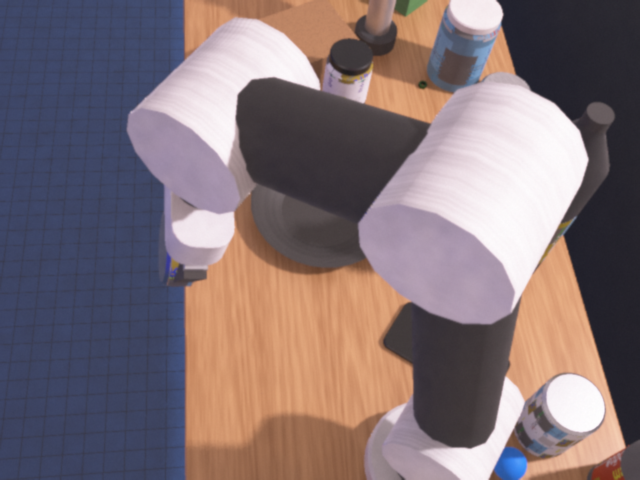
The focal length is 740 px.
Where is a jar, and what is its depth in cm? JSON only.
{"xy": [463, 43], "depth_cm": 110.2}
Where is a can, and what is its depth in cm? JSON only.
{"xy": [560, 415], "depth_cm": 82.5}
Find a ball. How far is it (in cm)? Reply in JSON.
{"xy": [511, 464], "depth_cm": 86.5}
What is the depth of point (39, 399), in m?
1.814
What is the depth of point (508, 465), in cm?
86.5
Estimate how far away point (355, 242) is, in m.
1.031
